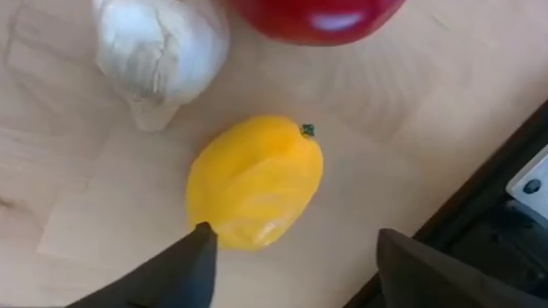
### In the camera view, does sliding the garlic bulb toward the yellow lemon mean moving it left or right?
Right

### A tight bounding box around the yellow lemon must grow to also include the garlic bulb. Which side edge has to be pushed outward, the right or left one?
Left

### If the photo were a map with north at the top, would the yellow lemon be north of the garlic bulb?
No

